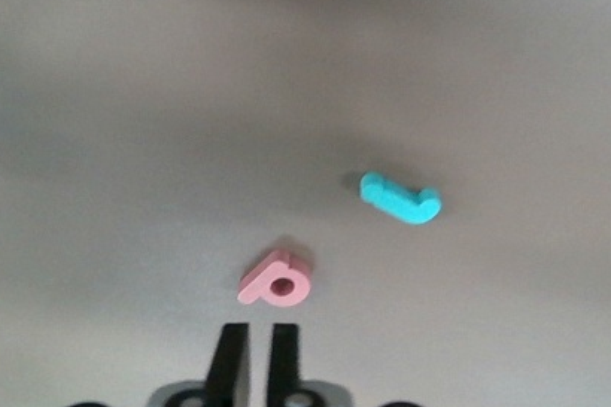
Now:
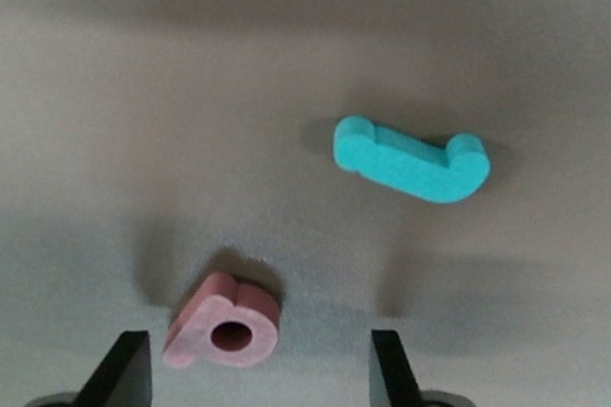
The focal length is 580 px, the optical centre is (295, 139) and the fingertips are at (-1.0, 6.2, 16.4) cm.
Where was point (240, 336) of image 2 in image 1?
[287, 286]
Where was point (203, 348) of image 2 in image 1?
[264, 292]
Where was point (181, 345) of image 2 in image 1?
[250, 289]
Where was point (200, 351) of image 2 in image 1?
[262, 294]
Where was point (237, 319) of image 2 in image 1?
[287, 277]
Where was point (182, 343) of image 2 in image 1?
[251, 289]
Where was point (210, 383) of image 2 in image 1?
[265, 314]
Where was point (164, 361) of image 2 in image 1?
[238, 299]
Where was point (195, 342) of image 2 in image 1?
[260, 288]
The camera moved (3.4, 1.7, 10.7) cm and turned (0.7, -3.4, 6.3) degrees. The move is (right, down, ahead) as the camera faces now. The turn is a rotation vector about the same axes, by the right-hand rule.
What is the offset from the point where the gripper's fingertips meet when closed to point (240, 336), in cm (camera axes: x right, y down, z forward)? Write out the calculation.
Same point in image 1: (287, 286)
Lens distortion: small
With the camera's turn undone = (287, 286) rotated by (-0.7, 3.4, -6.3) degrees = (338, 292)
Disparity in x = 338 - 240 = 98 px
Pixels from centre = 338 - 295 = 43 px
Depth = (focal length * move right - pixels from centre * move ahead) / disparity = (580 * 3.4 - 43 * 10.7) / 98 = (1972 - 460.1) / 98 = 1511.9 / 98 = 15.4 cm
Right of the camera = (x - centre x) * depth / focal length = (240 - 295) * 15.4 / 580 = -1.5 cm
Down from the camera = (y - centre y) * depth / focal length = (336 - 139) * 15.4 / 580 = 5.2 cm
From the fingertips = (right, down, depth) - fingertips = (-1.5, 5.2, 15.4) - (-1.0, 6.2, 16.4) = (-0.5, -1.0, -1.0) cm
Between the fingers? maybe
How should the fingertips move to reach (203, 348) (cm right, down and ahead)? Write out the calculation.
Same point in image 1: (264, 292)
Lens distortion: small
With the camera's turn undone = (264, 292) rotated by (-0.7, 3.4, -6.3) degrees = (316, 300)
Disparity in x = 316 - 203 = 113 px
Pixels from centre = 316 - 295 = 21 px
Depth = (focal length * move right - pixels from centre * move ahead) / disparity = (580 * 3.4 - 21 * 10.7) / 113 = (1972 - 224.7) / 113 = 1747.3 / 113 = 15.5 cm
Right of the camera = (x - centre x) * depth / focal length = (203 - 295) * 15.5 / 580 = -2.5 cm
Down from the camera = (y - centre y) * depth / focal length = (348 - 139) * 15.5 / 580 = 5.6 cm
From the fingertips = (right, down, depth) - fingertips = (-2.5, 5.6, 15.5) - (-1.0, 6.2, 16.4) = (-1.5, -0.6, -0.9) cm
Between the fingers? yes
